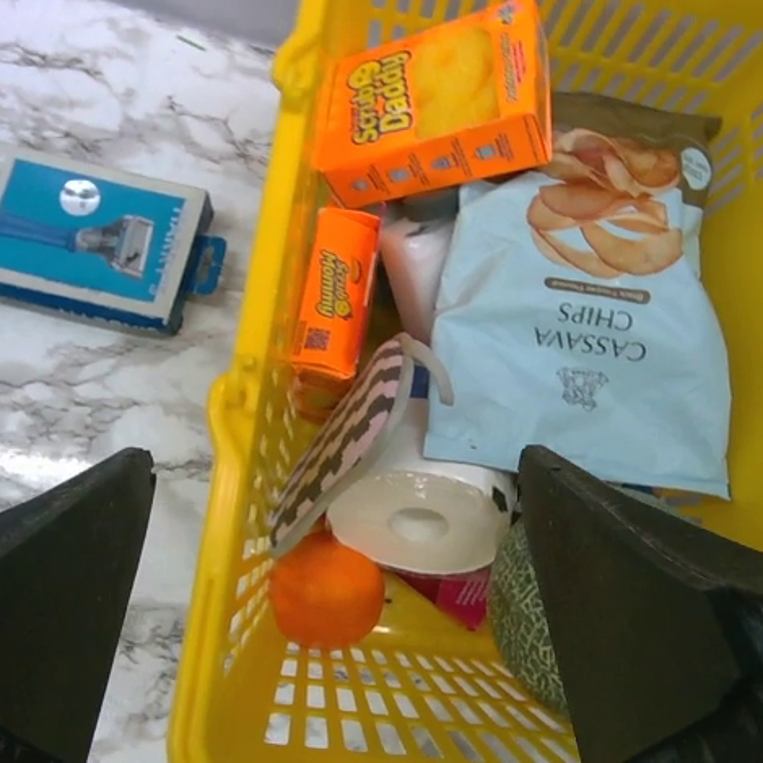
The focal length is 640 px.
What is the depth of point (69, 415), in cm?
47.2
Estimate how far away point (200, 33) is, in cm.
58.1
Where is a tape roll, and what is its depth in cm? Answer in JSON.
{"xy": [417, 513], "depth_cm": 37.8}
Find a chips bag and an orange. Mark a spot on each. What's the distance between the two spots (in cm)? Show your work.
Chips bag: at (591, 332), depth ~ 37.8 cm
Orange: at (324, 589), depth ~ 39.6 cm
Difference in the image plane ~ 22.5 cm
Depth difference = 39.6 - 37.8 = 1.8 cm
Distance = sqrt(difference in the image plane**2 + depth difference**2) = sqrt(22.5**2 + 1.8**2) = 22.6 cm
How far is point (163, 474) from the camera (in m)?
0.470
